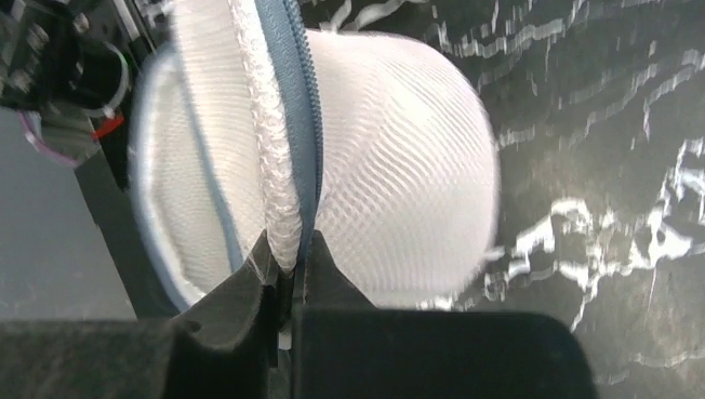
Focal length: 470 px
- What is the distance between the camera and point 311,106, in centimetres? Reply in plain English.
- From where the picture was taken, point 311,106 is about 10.2 cm away.
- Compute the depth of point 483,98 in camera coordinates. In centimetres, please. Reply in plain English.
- The estimated depth of point 483,98 from the camera is 31.9 cm.
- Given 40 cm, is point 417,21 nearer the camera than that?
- Yes
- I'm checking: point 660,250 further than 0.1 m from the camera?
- Yes
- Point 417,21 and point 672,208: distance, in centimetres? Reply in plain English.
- The distance separating point 417,21 and point 672,208 is roughly 19.8 cm.
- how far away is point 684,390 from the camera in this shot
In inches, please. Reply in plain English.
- From where the picture was taken, point 684,390 is about 11.0 in away.
